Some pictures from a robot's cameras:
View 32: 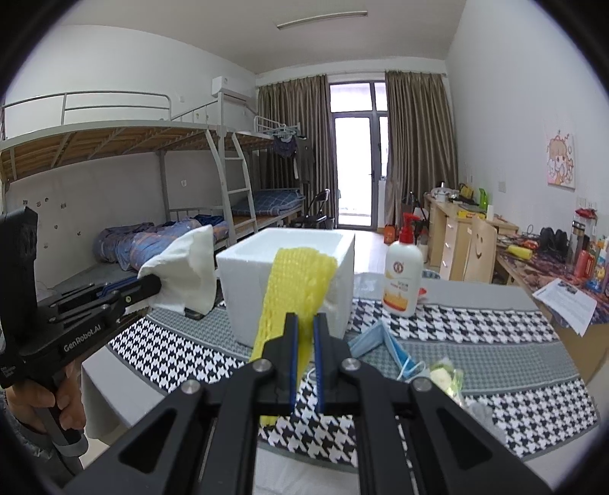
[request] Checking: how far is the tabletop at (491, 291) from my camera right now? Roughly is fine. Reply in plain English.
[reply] About 47 centimeters.
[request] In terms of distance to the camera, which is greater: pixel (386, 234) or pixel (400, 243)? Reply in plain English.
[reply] Pixel (386, 234) is more distant.
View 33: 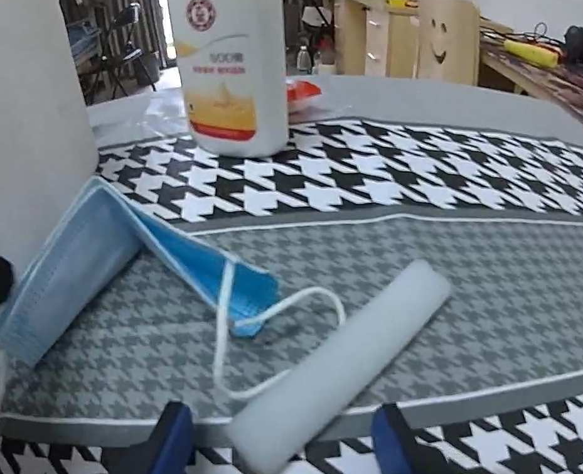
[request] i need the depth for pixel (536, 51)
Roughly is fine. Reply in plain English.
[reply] Approximately 63 centimeters.
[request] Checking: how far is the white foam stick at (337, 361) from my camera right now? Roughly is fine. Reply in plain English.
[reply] Roughly 13 centimeters from the viewpoint.
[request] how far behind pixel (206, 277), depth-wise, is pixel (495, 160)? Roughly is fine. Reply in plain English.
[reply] Something like 12 centimeters.
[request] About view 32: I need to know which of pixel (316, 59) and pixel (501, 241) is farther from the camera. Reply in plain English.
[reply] Pixel (316, 59) is the farther one.
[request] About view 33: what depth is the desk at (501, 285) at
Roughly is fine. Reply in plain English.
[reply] The camera is 17 centimeters from the desk at (501, 285).
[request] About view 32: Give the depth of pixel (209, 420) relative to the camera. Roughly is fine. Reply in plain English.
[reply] The depth is 6 centimeters.
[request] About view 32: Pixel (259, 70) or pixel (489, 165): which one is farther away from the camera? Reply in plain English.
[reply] Pixel (259, 70) is further away.
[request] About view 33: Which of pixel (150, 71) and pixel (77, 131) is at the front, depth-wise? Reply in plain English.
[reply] Pixel (77, 131) sits closer.
